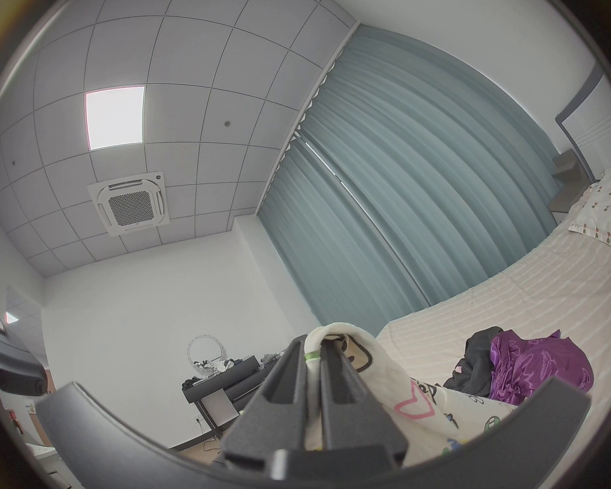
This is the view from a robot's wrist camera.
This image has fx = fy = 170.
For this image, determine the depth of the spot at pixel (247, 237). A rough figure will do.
about 10 feet
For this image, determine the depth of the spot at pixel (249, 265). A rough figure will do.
about 9 feet
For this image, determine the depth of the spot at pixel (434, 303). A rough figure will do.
about 4 feet
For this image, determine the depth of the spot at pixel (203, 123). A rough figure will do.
about 5 feet
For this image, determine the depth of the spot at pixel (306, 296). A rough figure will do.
about 9 feet
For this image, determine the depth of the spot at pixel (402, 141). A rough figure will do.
about 4 feet
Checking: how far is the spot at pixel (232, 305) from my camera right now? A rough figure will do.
about 8 feet
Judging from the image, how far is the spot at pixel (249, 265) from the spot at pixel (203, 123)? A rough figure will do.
about 7 feet
